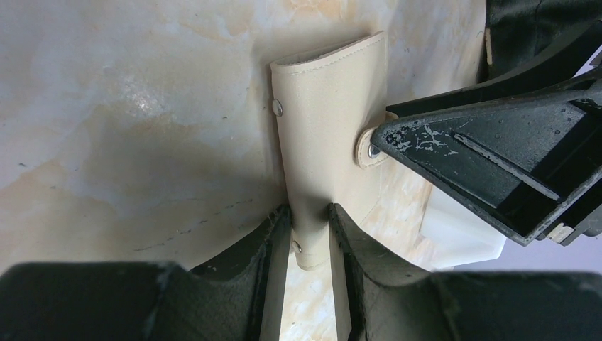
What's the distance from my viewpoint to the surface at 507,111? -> It's 130 millimetres away.
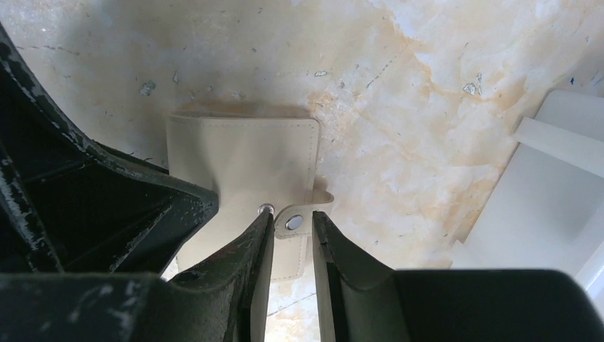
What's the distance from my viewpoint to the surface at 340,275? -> It's 74 millimetres away.
